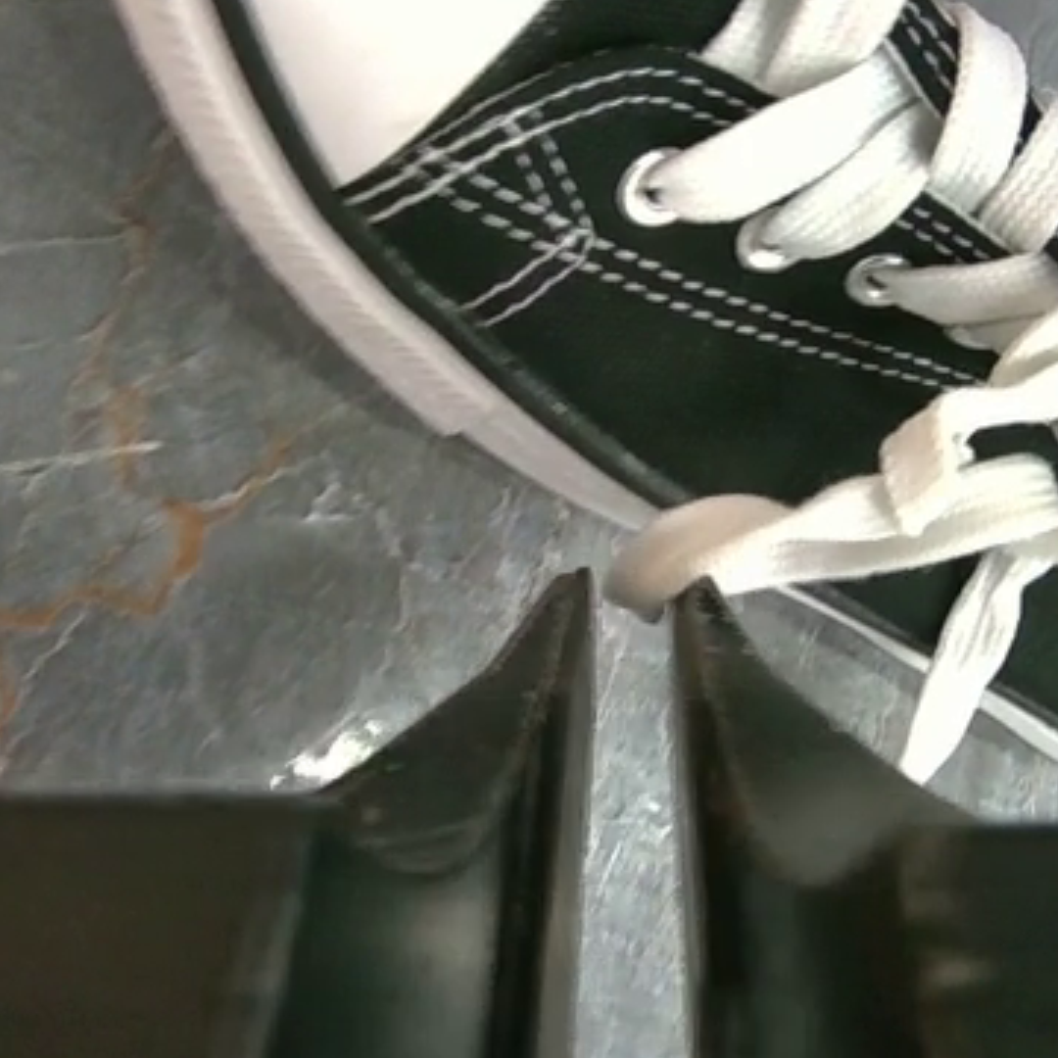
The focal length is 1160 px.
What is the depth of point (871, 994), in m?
0.042
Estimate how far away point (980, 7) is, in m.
0.200
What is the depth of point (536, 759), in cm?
8.7
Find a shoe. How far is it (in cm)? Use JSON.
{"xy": [753, 260], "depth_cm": 14.1}
